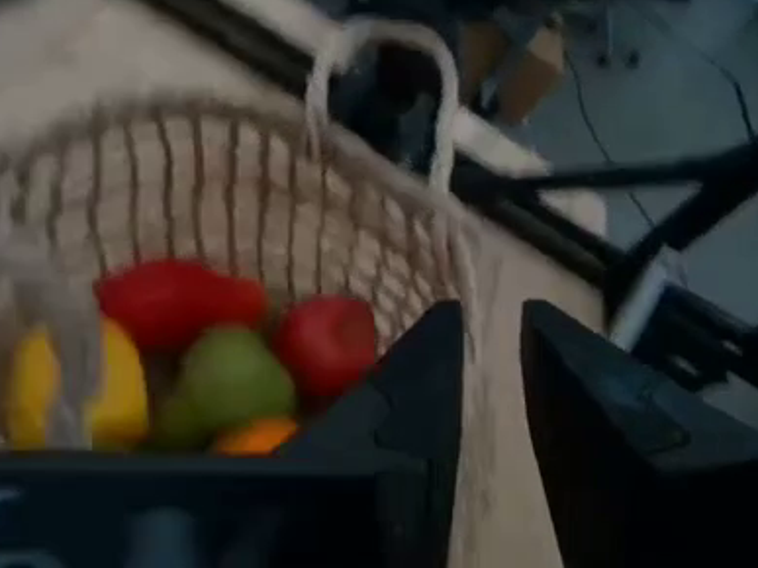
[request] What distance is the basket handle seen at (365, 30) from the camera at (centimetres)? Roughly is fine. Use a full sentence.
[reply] Measured from the camera, the basket handle seen at (365, 30) is 47 cm away.
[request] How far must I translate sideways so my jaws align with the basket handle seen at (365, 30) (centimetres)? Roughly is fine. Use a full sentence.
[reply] I need to move sideways to line up with the basket handle seen at (365, 30), and the move is 7 cm to the left.
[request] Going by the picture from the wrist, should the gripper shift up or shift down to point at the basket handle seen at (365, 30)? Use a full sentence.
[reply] For the fingers to point right at the basket handle seen at (365, 30), the wrist-cam view says move up.
